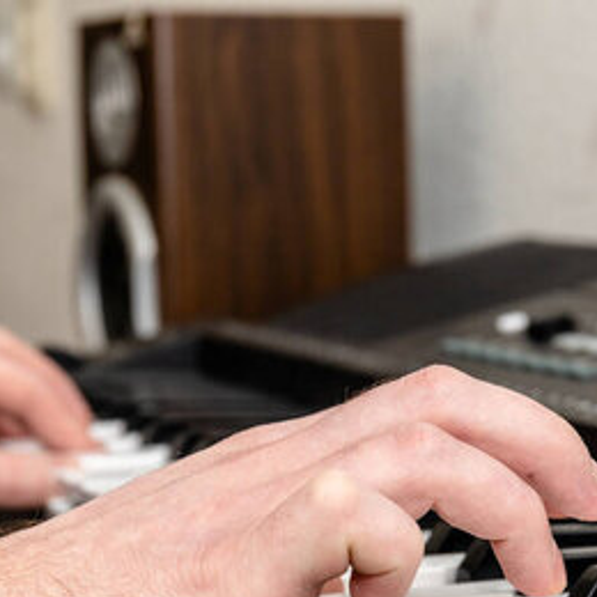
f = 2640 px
how wide the wooden speaker cabinet is in inches? Reply in plain English.
5.6 in wide.
How far away from the viewer does the wooden speaker cabinet sit in inches? Reply in plain English.
Around 44.9 in.
